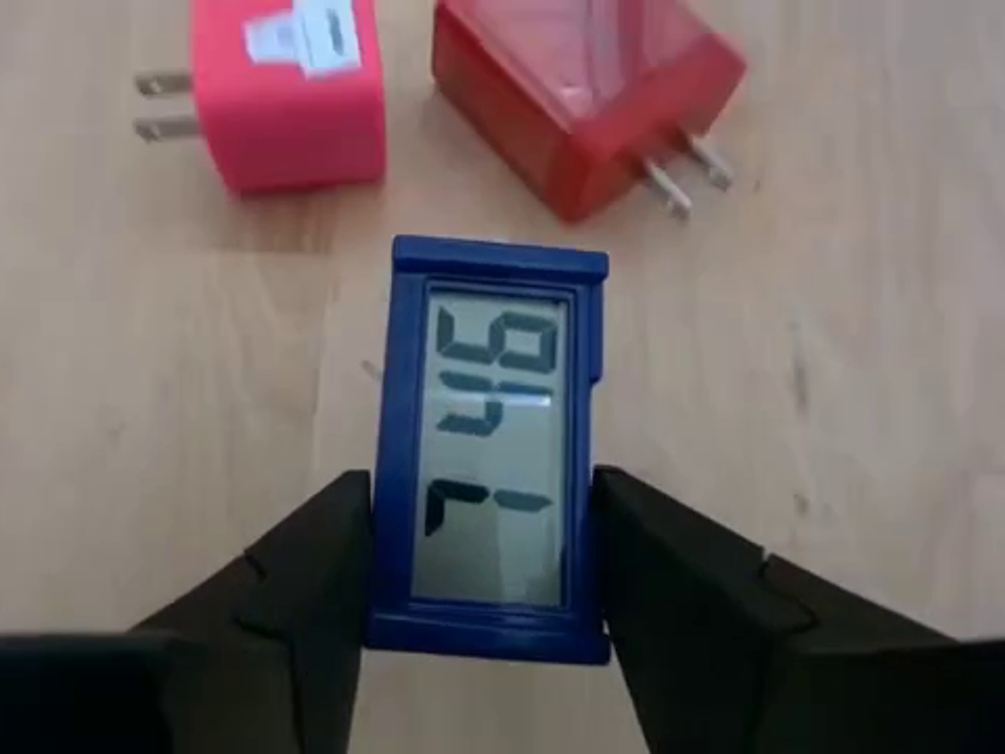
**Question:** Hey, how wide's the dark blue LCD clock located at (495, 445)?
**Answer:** 3.1cm

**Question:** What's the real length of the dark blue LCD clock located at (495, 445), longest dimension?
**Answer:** 6.1cm

